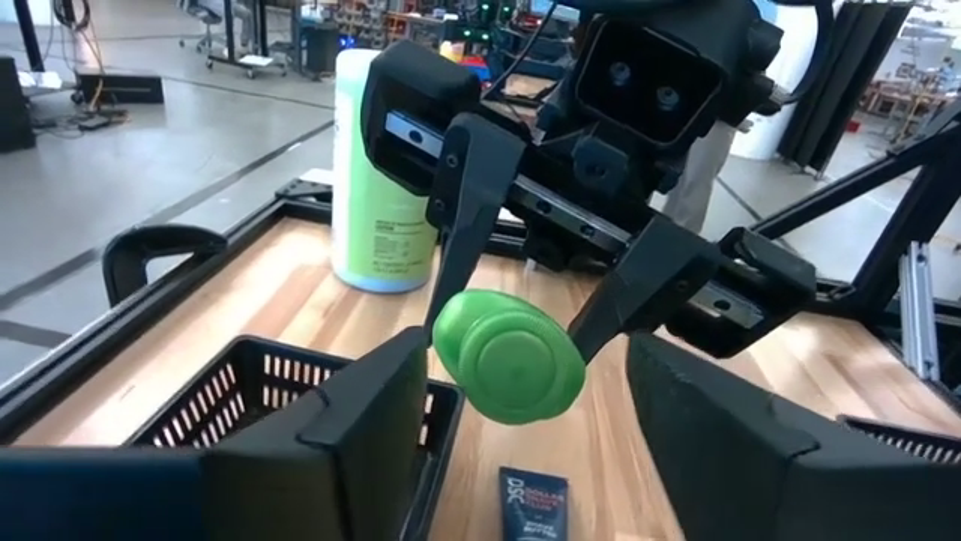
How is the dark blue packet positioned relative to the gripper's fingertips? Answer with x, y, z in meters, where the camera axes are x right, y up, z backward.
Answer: (0.020, -0.116, -0.194)
